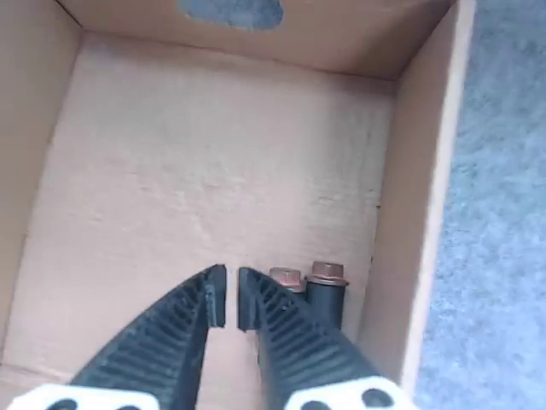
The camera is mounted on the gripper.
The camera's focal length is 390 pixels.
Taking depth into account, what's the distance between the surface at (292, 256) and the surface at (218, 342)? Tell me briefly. distance from the surface at (292, 256) to the surface at (218, 342) is roughly 5.4 cm
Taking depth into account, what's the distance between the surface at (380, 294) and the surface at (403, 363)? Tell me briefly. distance from the surface at (380, 294) to the surface at (403, 363) is roughly 4.2 cm
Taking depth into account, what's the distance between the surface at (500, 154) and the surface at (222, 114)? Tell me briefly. distance from the surface at (500, 154) to the surface at (222, 114) is roughly 13.9 cm
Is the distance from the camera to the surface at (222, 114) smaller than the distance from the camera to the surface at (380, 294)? No
